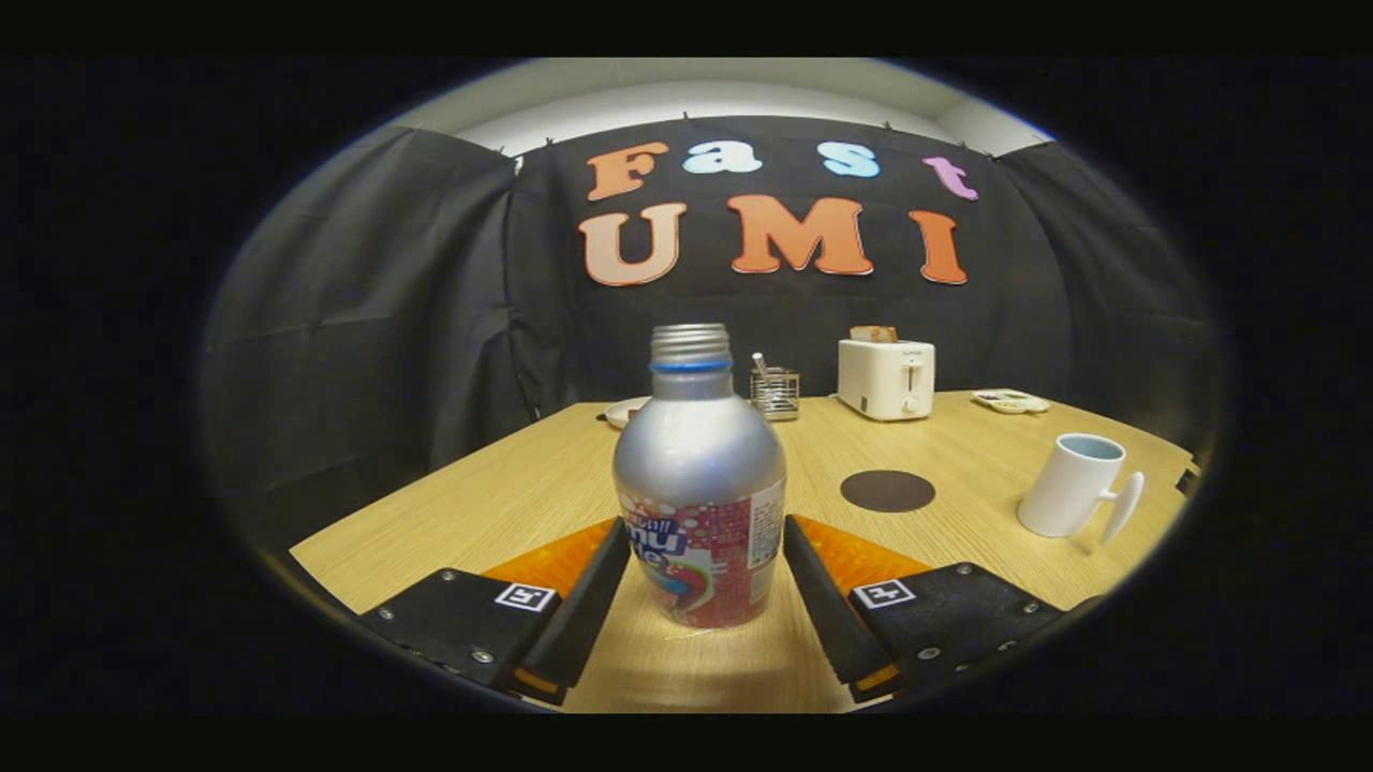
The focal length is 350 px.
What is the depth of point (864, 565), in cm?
9.8
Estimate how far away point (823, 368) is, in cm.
82.8
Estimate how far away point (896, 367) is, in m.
0.488
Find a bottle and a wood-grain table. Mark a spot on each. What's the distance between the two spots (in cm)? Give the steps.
Bottle: pixel (699, 484), depth ≈ 11.8 cm
Wood-grain table: pixel (504, 503), depth ≈ 32.1 cm
Offset in the image plane ≈ 22.5 cm
Depth offset = 32.1 - 11.8 = 20.3 cm
Total distance = √(offset in the image plane² + depth offset²) = √(22.5² + 20.3²) = 30.3 cm
